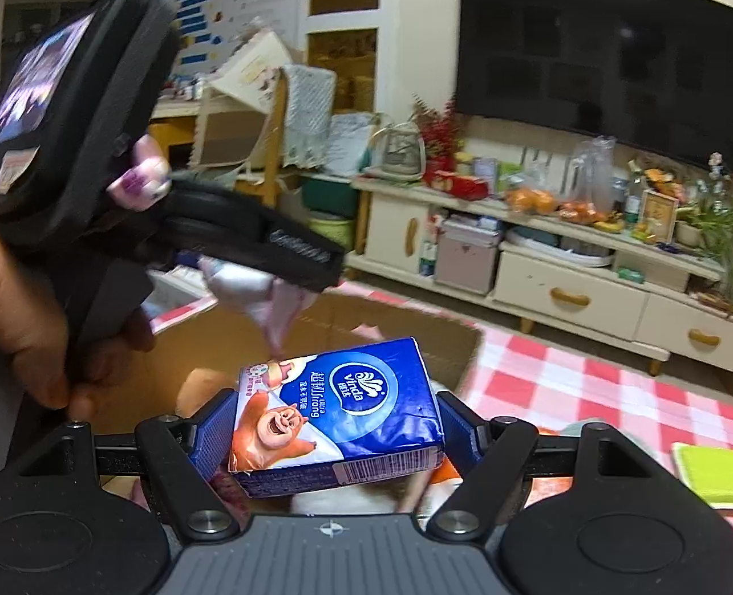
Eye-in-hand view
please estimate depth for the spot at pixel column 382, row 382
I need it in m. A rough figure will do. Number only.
0.12

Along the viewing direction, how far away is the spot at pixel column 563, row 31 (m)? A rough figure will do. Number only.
1.14

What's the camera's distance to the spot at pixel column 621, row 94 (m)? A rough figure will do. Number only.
1.12

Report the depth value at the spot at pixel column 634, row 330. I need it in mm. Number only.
1131

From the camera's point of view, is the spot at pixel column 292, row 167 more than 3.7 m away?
no

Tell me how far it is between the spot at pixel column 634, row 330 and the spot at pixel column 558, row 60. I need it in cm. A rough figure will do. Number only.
93

